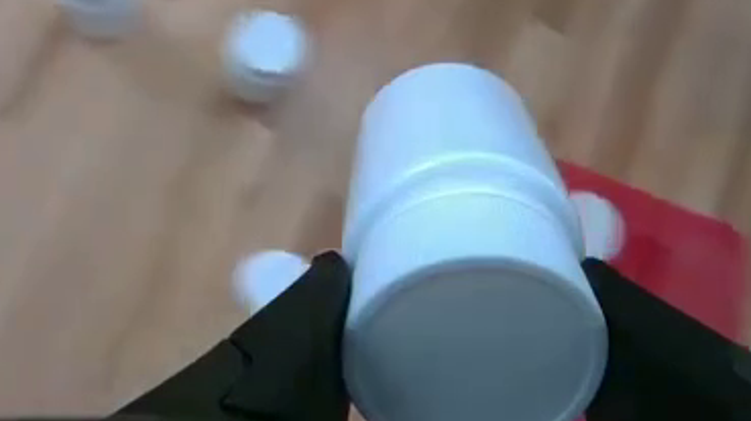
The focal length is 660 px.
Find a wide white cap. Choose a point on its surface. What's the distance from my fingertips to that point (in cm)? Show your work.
Where the fingertips would meet: pixel (473, 296), depth ~ 11.0 cm
Wide white cap: pixel (477, 326), depth ~ 8.4 cm
Forward = object depth - fingertip depth = 8.4 - 11.0 = -2.6 cm
Right of the fingertips ~ -0.2 cm
Down from the fingertips ~ -0.1 cm
Straight-line distance = sqrt(forward**2 + right**2 + down**2) = sqrt((-2.6)**2 + (-0.2)**2 + (-0.1)**2) = 2.6 cm
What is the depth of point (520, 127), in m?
0.119
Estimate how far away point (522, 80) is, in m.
0.500
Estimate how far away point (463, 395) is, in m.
0.087
